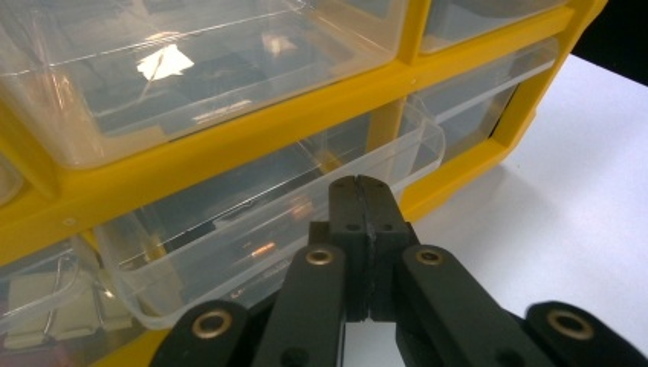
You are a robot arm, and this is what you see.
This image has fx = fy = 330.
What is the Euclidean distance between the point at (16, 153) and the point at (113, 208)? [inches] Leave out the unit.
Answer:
0.9
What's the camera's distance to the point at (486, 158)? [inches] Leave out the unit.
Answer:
9.3
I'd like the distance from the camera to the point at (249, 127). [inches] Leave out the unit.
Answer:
4.0
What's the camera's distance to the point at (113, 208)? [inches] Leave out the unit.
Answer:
3.5
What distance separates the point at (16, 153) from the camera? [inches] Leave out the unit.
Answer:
2.8
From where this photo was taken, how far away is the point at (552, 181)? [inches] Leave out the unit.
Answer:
10.1
